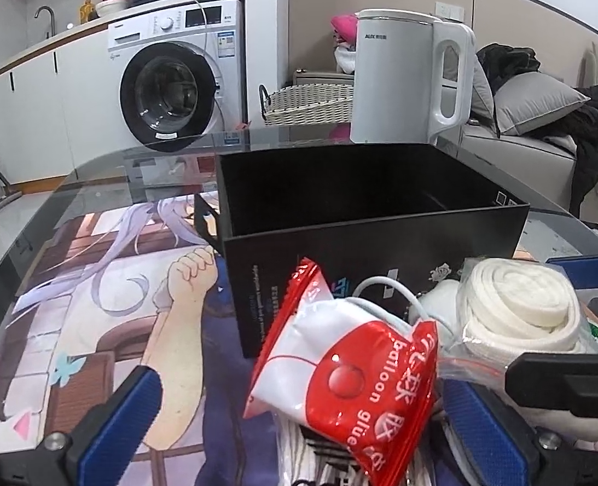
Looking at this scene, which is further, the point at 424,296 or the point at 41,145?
the point at 41,145

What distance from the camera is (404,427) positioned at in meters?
0.093

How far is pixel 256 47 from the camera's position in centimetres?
121.5

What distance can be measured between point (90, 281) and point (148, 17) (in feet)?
4.616

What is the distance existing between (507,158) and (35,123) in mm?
2403

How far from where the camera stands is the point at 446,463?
11.6 centimetres

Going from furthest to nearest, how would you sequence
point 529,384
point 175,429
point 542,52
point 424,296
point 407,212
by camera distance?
point 542,52 > point 407,212 > point 424,296 > point 175,429 > point 529,384

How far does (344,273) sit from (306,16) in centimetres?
189.0

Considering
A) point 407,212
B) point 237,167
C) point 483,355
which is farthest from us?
point 407,212

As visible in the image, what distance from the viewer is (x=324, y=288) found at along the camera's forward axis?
12.9cm

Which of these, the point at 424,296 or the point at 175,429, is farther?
the point at 424,296

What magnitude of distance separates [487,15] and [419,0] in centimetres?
43.1

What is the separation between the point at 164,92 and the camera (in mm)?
1368

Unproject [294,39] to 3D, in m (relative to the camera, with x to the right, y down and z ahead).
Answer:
(-0.028, -1.138, 1.624)

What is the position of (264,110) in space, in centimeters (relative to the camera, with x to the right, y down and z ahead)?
(-12.1, -46.6, 111.6)

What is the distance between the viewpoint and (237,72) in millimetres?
1255

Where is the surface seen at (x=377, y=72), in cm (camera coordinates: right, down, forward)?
(11.4, -25.4, 44.3)

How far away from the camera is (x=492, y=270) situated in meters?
0.140

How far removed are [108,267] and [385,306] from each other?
0.704ft

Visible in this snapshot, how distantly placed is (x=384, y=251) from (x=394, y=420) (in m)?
0.088

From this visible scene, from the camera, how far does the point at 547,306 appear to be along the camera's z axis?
107 millimetres

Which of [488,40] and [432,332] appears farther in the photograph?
[488,40]

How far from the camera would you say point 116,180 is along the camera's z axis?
0.434m
